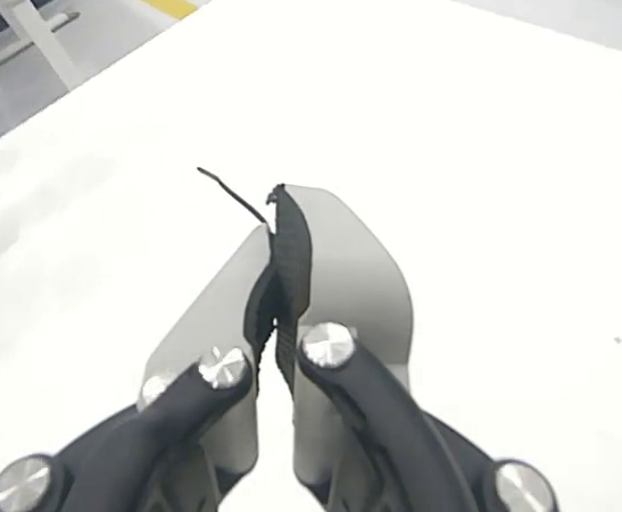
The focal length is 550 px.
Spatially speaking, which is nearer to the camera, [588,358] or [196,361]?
[196,361]

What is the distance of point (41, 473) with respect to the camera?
75 mm

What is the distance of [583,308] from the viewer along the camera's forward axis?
312mm

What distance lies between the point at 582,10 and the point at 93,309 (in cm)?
147.4

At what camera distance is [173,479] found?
81 millimetres

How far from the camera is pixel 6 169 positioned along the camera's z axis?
50.7 cm

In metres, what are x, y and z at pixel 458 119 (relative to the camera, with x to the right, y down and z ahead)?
(0.118, -0.110, 0.411)

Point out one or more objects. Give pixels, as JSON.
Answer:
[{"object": "thin black plastic zip tie", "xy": [232, 193]}]

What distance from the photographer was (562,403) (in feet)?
0.944

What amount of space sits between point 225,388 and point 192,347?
0.013 metres

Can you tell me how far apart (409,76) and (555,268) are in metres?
0.217

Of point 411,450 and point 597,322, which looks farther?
point 597,322

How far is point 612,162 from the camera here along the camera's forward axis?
358mm

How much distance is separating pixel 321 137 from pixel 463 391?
23.4 centimetres

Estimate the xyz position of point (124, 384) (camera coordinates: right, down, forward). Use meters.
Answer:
(-0.126, 0.086, 0.346)

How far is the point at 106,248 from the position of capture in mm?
417

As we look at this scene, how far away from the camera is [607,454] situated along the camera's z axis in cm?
27.1

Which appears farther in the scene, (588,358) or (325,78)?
(325,78)
